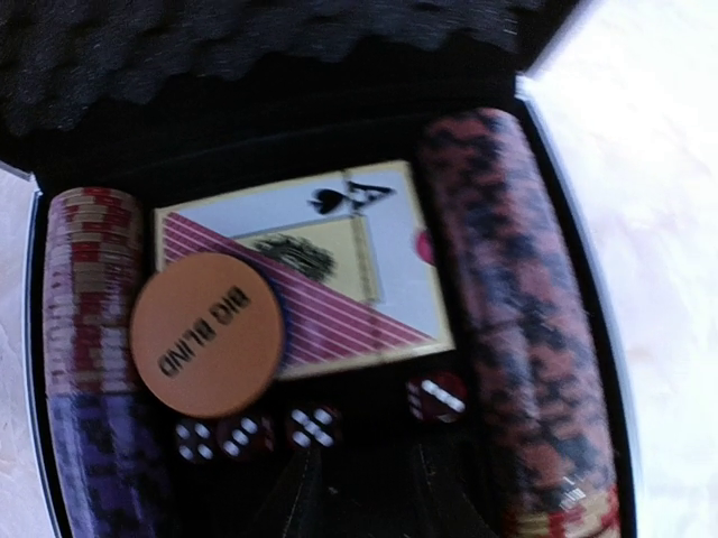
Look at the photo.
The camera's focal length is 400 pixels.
### According to the camera on the gripper, do we move up or down to point at the orange Big Blind disc?
Up

### Aligning with the red die at pixel <438, 395>. Lateral correction? Vertical correction, in cm?
Right by 2.3 cm, up by 0.0 cm

### Where along the depth axis is the orange Big Blind disc, counting from the camera, in cm?
Approx. 10.9 cm

